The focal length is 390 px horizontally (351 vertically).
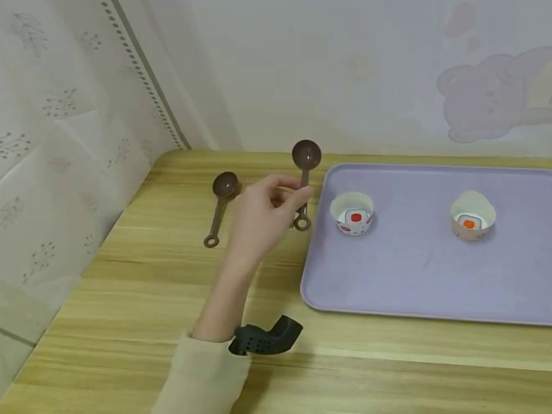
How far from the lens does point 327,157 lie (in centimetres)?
65.8

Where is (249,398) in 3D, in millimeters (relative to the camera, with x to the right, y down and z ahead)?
(-25, 231, 468)

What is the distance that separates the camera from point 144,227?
64.3cm

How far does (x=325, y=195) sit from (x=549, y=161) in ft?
1.250

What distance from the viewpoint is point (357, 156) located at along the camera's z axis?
25.43 inches

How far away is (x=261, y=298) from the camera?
1.729ft

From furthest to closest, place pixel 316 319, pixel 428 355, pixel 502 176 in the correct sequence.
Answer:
1. pixel 502 176
2. pixel 316 319
3. pixel 428 355

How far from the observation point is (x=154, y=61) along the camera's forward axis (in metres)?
0.569

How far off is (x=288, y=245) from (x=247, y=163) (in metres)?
0.192

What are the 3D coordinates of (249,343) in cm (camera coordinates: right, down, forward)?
(-2.2, 14.6, 40.9)

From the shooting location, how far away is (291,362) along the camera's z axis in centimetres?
47.3

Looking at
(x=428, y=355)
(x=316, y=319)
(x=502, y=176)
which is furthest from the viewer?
(x=502, y=176)

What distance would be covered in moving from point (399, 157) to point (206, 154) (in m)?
0.337

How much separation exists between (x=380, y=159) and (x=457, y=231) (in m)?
0.194

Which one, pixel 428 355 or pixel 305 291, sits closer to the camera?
pixel 428 355

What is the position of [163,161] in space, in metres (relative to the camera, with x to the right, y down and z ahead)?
(-0.190, -0.090, 0.736)

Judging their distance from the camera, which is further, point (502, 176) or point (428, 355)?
point (502, 176)

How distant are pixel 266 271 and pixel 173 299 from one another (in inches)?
4.90

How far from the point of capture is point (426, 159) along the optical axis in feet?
2.028

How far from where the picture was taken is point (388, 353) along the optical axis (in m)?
0.446

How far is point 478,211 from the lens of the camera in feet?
1.625

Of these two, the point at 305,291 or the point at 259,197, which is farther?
the point at 305,291

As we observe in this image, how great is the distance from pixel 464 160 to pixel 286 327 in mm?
411
